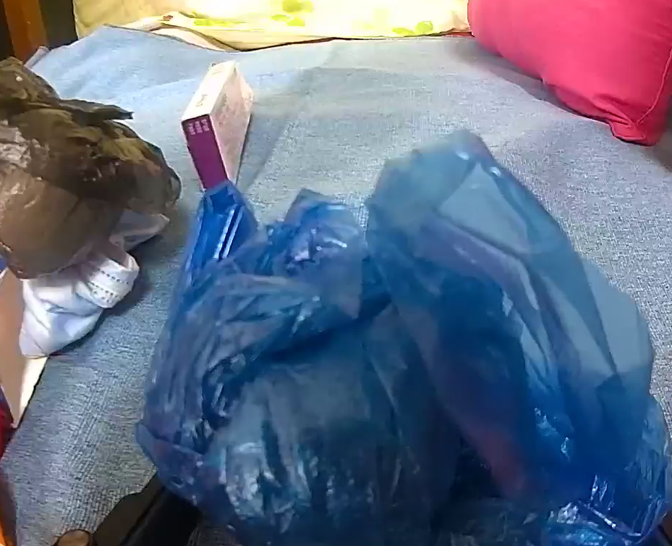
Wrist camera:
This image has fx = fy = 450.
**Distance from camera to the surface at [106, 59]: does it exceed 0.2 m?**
yep

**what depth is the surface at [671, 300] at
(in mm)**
132

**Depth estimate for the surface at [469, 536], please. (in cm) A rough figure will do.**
6

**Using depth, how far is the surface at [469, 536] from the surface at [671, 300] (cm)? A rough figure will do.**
13

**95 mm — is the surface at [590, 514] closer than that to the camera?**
yep

